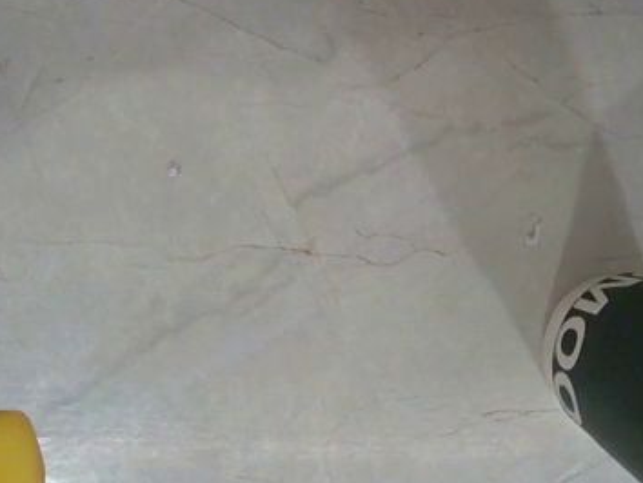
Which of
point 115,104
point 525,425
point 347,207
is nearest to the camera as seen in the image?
point 115,104

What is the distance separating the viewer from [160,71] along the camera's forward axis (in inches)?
9.37

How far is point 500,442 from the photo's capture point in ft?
0.925

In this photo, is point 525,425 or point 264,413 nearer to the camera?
point 264,413

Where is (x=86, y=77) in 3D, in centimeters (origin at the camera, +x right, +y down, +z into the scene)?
(-7.5, -5.3, 23.4)

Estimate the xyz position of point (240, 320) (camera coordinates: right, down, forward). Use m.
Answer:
(-0.027, 0.027, 0.255)

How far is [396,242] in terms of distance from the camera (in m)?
0.262

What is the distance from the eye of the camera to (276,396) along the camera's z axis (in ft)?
0.856

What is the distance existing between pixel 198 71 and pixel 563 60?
13.9 cm

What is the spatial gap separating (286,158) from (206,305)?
0.057 metres

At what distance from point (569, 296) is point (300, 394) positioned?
0.110 meters

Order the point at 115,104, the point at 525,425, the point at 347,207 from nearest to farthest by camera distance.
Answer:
the point at 115,104
the point at 347,207
the point at 525,425

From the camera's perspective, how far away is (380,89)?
254 millimetres

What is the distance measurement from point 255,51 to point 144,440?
0.137 metres

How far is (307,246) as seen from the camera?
0.256 meters

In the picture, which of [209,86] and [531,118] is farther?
[531,118]

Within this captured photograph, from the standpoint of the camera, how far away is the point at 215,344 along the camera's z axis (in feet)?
0.833

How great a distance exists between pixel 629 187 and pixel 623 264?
3.1 centimetres

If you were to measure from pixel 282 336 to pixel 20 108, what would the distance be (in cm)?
11.4

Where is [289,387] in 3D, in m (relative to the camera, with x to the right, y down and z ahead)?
(-0.011, 0.051, 0.261)

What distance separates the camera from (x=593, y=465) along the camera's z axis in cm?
29.2

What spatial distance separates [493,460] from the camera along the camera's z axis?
11.10 inches

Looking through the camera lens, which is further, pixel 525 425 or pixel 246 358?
pixel 525 425
